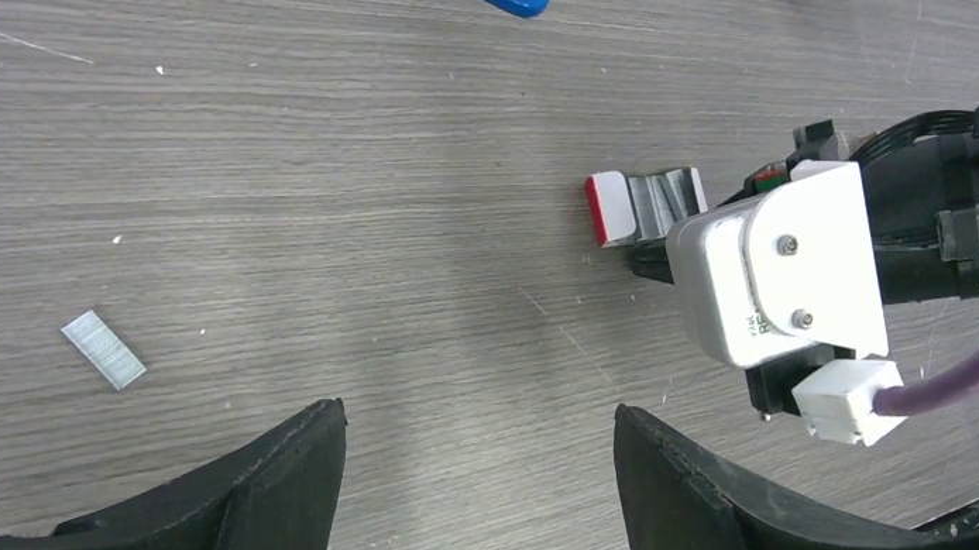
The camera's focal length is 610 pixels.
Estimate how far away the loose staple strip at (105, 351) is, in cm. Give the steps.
Real size ≈ 3.0 cm
Endpoints: (75, 319), (133, 381)
Size in pixels = sqrt((133 - 75)^2 + (381 - 319)^2) = 85 px
Distance = focal length * real size / size in pixels = 610 * 3.0 / 85 = 21.5 cm
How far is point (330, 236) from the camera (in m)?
0.262
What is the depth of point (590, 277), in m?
0.315
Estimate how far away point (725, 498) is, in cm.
8.5
